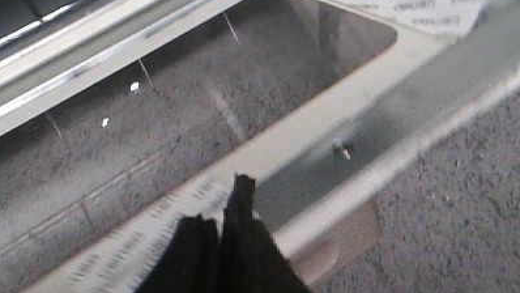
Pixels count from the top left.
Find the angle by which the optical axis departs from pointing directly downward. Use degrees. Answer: 22
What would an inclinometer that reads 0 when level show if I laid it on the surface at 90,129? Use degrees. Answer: 1
